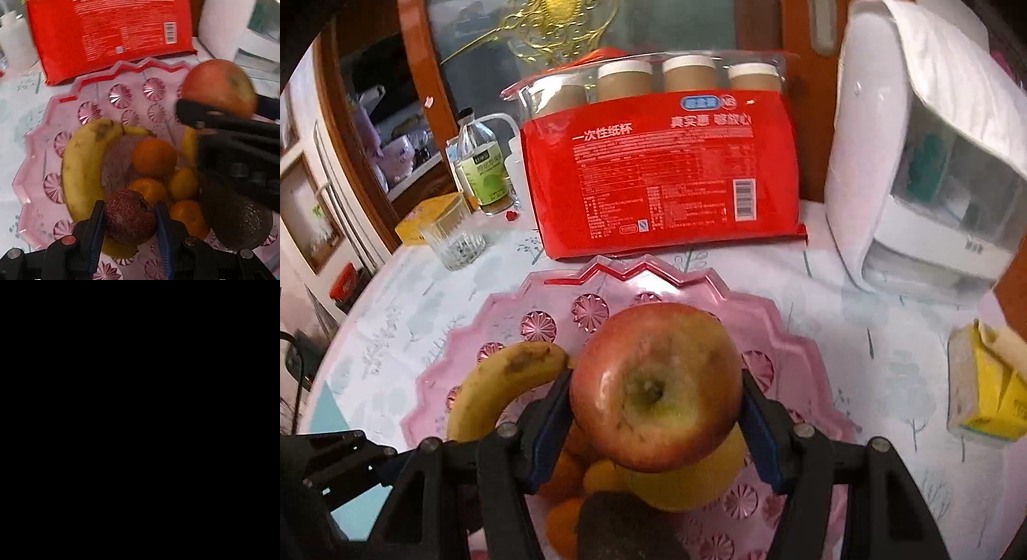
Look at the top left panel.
How wide is the small dark red fruit at 129,216, for grasping purposes? About 2.9 cm
I want to know how far the dark avocado at 236,223 is from the small dark red fruit at 129,216. About 8.6 cm
Which is closer to the camera if you compare the apple at 218,88 and the banana at 81,169? The apple
If I'm looking through this camera, how far away is the dark avocado at 236,223? About 11.7 cm
